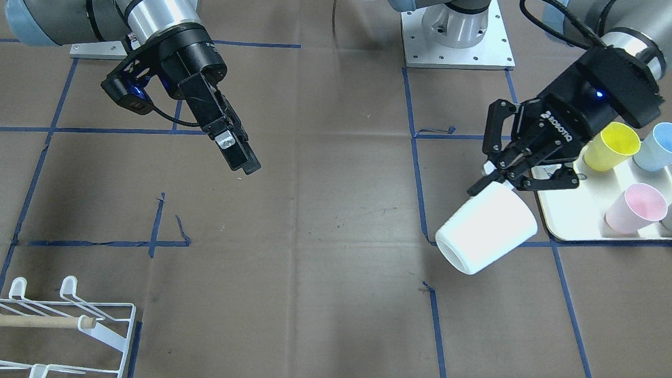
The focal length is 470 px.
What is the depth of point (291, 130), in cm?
97.9
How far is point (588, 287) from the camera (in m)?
0.837
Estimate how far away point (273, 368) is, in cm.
74.3
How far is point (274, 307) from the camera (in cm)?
79.6
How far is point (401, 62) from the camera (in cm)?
108.5
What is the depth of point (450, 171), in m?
0.944
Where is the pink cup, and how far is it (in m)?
(645, 207), 0.874 m
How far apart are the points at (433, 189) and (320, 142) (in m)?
0.244
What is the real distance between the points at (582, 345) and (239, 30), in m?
0.940
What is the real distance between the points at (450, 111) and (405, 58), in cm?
16.6
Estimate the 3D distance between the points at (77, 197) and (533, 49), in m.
1.042
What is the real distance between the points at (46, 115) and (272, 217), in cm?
52.3
